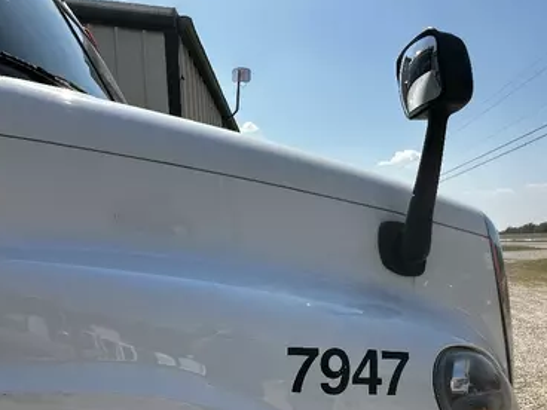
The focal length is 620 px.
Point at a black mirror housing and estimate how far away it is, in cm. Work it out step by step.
Location: (434, 103)
Edges: (405, 275), (440, 31)
Apparent span = √((440 - 405)² + (275 - 31)²) = 246 px
True span ≈ 66.4 cm
Depth = focal length · true span / apparent span = 620 · 66.4 / 246 = 167.3 cm
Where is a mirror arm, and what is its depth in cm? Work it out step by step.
Location: (419, 210)
Edges: (399, 274), (443, 110)
Apparent span = √((443 - 399)² + (274 - 110)²) = 170 px
True span ≈ 46.9 cm
Depth = focal length · true span / apparent span = 620 · 46.9 / 170 = 171.0 cm
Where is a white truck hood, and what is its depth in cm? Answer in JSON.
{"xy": [196, 149], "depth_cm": 162.9}
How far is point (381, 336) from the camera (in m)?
1.603
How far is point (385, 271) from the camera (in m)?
1.752
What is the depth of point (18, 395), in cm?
144.2
